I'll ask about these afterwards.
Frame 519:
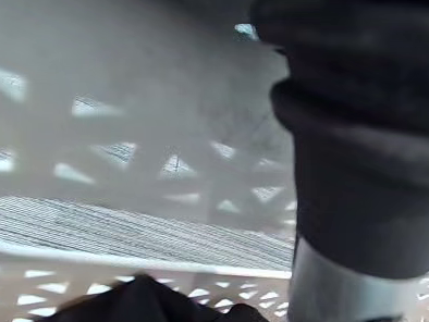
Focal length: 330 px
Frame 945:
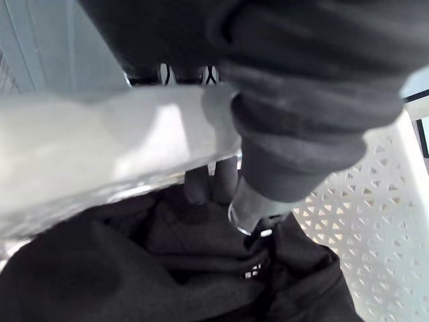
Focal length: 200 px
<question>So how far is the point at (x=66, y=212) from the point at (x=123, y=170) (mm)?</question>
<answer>About 31 millimeters</answer>
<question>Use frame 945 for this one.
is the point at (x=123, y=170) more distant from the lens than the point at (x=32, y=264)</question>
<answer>No</answer>
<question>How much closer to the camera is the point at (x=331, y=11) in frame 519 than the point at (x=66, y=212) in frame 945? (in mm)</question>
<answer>30 millimeters</answer>
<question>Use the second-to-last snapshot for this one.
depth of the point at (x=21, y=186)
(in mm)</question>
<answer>About 111 millimeters</answer>
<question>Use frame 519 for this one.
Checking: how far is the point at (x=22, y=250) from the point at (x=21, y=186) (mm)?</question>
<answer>About 25 millimeters</answer>
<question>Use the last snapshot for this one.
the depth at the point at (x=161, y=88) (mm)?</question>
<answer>About 82 millimeters</answer>
